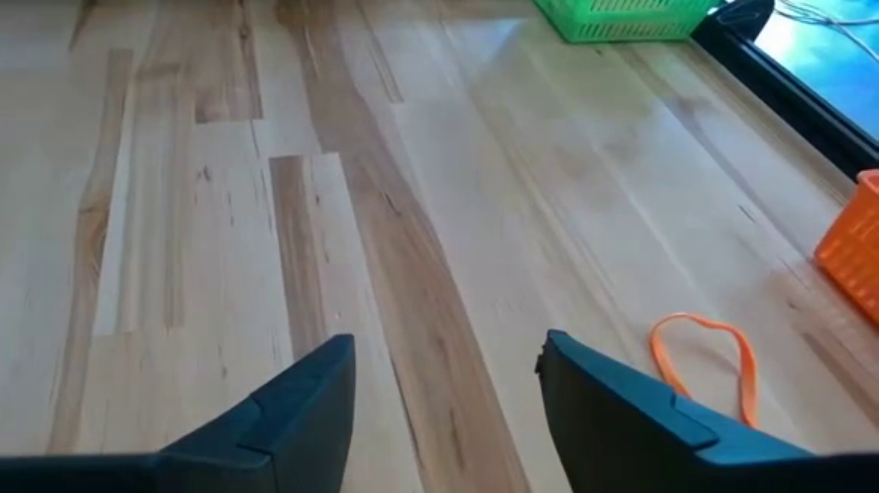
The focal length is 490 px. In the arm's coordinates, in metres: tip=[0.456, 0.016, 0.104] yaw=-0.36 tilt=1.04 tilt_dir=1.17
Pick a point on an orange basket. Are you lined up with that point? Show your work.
Orange basket: pixel (846, 252)
Spot straight below the gripper: (412, 488)
Error right in the image ≈ 0.246 m
Error up in the image ≈ 0.128 m
Image right, in the arm's axes = (cos(yaw), sin(yaw)) = (cos(-0.36), sin(-0.36)) = (0.936, -0.352)
Image up, in the arm's axes = (-sin(yaw), cos(yaw)) = (0.352, 0.936)
Move = error right * image right + error up * image up = 0.246 * (0.936, -0.352) + 0.128 * (0.352, 0.936) = (0.275, 0.033) m
Goal = tip + move = (0.456, 0.016) + (0.275, 0.033) = (0.731, 0.049) m
Distance to move = sqrt(0.275^2 + 0.033^2) = 0.277 m
Lined up (within 0.02 m)? 0.277 >= 0.02, so no
